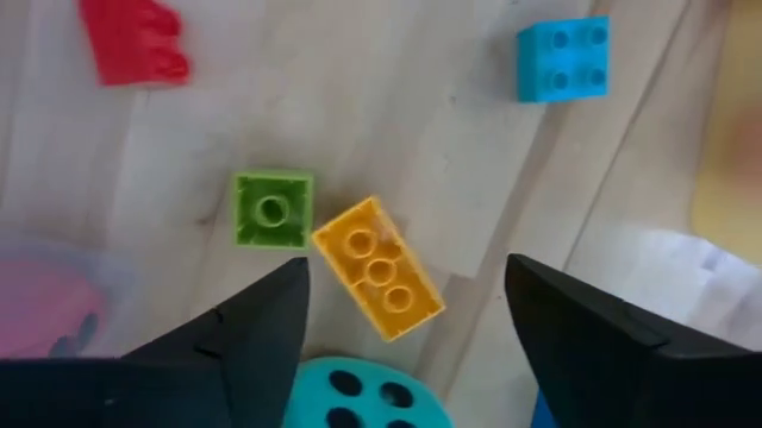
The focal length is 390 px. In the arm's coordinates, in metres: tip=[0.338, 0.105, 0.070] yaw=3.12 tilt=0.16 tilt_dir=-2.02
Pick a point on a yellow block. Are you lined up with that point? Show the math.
Yellow block: at (380, 283)
Going straight down, the gripper lands at: (394, 228)
Offset right in the image ~ -0.006 m
Offset up in the image ~ -0.025 m
Image right, in the arm's axes = (cos(yaw), sin(yaw)) = (cos(3.12), sin(3.12)) = (-1.000, 0.022)
Image up, in the arm's axes = (-sin(yaw), cos(yaw)) = (-0.022, -1.000)
Move = offset right * image right + offset up * image up = -0.006 * (-1.000, 0.022) + (-0.025) * (-0.022, -1.000) = (0.007, 0.025) m
Target = tip + move = (0.338, 0.105) + (0.007, 0.025) = (0.345, 0.130) m
Length of the move = sqrt(0.007**2 + 0.025**2) = 0.026 m
Lined up (within 0.02 m)? 0.026 >= 0.02, so no
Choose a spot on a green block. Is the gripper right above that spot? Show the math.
Green block: at (273, 208)
Going straight down, the gripper lands at: (394, 228)
Offset right in the image ~ -0.050 m
Offset up in the image ~ 0.009 m
Image right, in the arm's axes = (cos(yaw), sin(yaw)) = (cos(3.12), sin(3.12)) = (-1.000, 0.022)
Image up, in the arm's axes = (-sin(yaw), cos(yaw)) = (-0.022, -1.000)
Move = offset right * image right + offset up * image up = -0.050 * (-1.000, 0.022) + 0.009 * (-0.022, -1.000) = (0.050, -0.010) m
Target = tip + move = (0.338, 0.105) + (0.050, -0.010) = (0.388, 0.095) m
Length of the move = sqrt(0.050**2 + (-0.010)**2) = 0.051 m
Lined up (within 0.02 m)? 0.051 >= 0.02, so no
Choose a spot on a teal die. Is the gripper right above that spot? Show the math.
Teal die: at (356, 398)
Going straight down, the gripper lands at: (394, 228)
Offset right in the image ~ -0.016 m
Offset up in the image ~ -0.074 m
Image right, in the arm's axes = (cos(yaw), sin(yaw)) = (cos(3.12), sin(3.12)) = (-1.000, 0.022)
Image up, in the arm's axes = (-sin(yaw), cos(yaw)) = (-0.022, -1.000)
Move = offset right * image right + offset up * image up = -0.016 * (-1.000, 0.022) + (-0.074) * (-0.022, -1.000) = (0.018, 0.074) m
Target = tip + move = (0.338, 0.105) + (0.018, 0.074) = (0.356, 0.179) m
Length of the move = sqrt(0.018**2 + 0.074**2) = 0.076 m
Lined up (within 0.02 m)? 0.076 >= 0.02, so no
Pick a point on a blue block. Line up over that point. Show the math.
Blue block: at (561, 58)
Going straight down, the gripper lands at: (394, 228)
Offset right in the image ~ 0.068 m
Offset up in the image ~ 0.069 m
Image right, in the arm's axes = (cos(yaw), sin(yaw)) = (cos(3.12), sin(3.12)) = (-1.000, 0.022)
Image up, in the arm's axes = (-sin(yaw), cos(yaw)) = (-0.022, -1.000)
Move = offset right * image right + offset up * image up = 0.068 * (-1.000, 0.022) + 0.069 * (-0.022, -1.000) = (-0.070, -0.068) m
Target = tip + move = (0.338, 0.105) + (-0.070, -0.068) = (0.268, 0.037) m
Length of the move = sqrt((-0.070)**2 + (-0.068)**2) = 0.098 m
Lined up before moving (within 0.02 m)? 0.098 >= 0.02, so no
